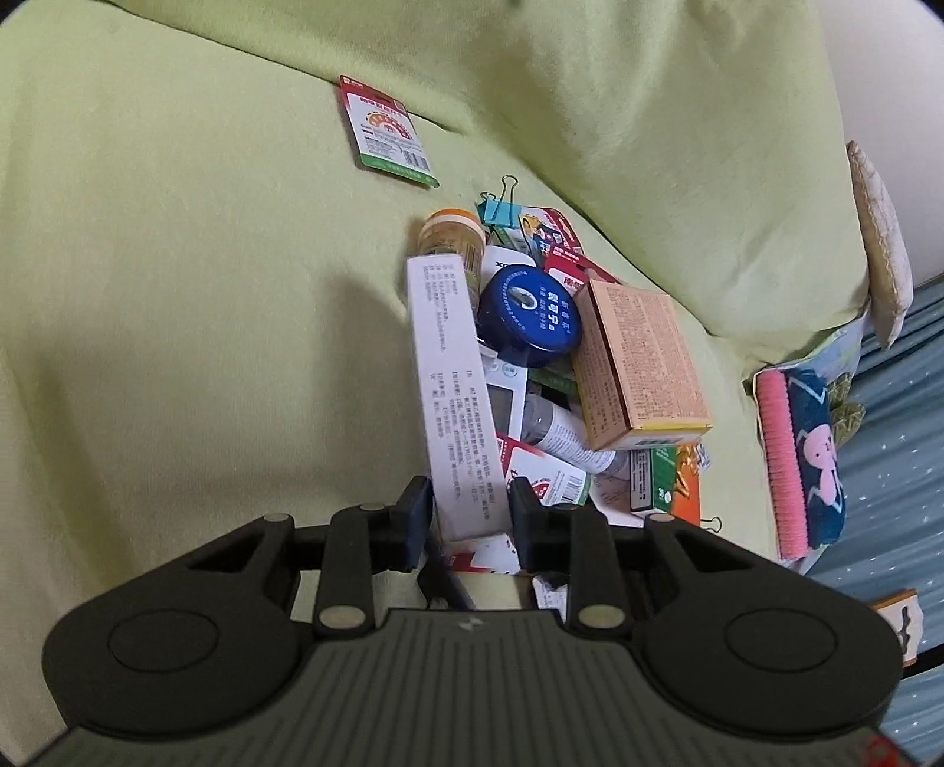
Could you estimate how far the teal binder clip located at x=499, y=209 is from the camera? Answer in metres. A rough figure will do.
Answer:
0.40 m
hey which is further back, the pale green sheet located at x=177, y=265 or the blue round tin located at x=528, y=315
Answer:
The blue round tin
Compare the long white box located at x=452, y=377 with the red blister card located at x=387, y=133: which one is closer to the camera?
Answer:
The long white box
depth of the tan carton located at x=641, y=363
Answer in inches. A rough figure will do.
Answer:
10 in
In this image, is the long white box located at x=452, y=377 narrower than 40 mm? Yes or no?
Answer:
Yes
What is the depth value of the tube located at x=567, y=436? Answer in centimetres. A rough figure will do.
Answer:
27 cm
